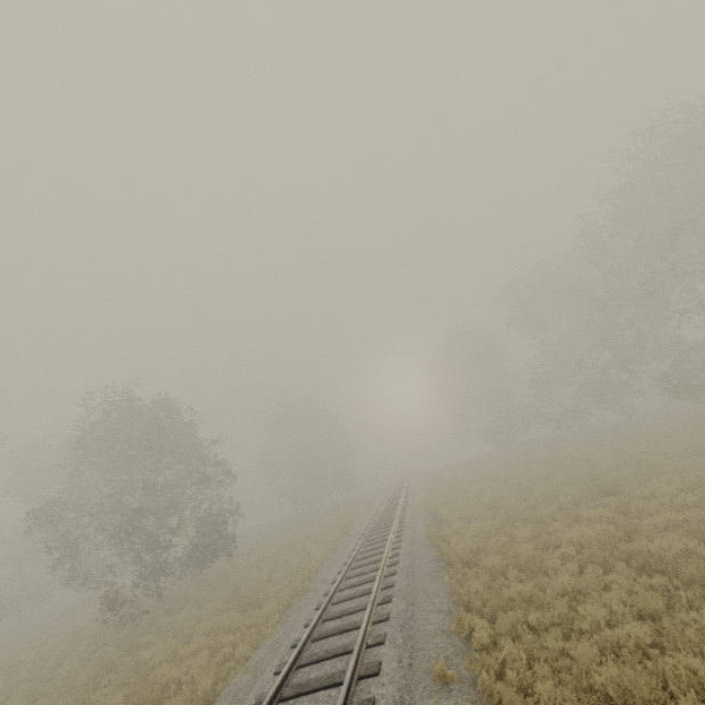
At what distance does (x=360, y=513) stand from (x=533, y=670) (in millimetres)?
27753

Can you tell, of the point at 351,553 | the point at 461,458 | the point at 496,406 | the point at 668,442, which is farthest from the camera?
the point at 461,458

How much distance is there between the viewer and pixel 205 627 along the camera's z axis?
13.5 meters

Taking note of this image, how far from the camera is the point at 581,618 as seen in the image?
6826mm

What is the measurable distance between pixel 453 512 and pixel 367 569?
8418mm

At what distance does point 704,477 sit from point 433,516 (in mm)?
12388

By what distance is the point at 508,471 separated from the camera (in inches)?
1062

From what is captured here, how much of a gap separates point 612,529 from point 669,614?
3786 mm

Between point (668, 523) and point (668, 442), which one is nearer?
point (668, 523)

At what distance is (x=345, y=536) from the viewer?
22.3 meters

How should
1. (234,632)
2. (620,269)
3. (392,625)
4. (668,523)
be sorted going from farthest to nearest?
(620,269) → (234,632) → (668,523) → (392,625)

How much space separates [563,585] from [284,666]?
646 cm

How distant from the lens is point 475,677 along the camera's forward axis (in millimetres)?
6142

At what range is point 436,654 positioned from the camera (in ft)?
22.5

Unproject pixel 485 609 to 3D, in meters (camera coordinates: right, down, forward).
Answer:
(3.12, 6.04, 8.46)

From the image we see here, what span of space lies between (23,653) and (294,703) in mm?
21860

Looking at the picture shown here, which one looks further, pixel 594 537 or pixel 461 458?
pixel 461 458

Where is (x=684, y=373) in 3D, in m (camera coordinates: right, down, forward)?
(20.39, 1.32, 22.02)

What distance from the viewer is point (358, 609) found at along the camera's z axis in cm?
969

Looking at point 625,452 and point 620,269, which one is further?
point 620,269

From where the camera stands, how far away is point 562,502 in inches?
596
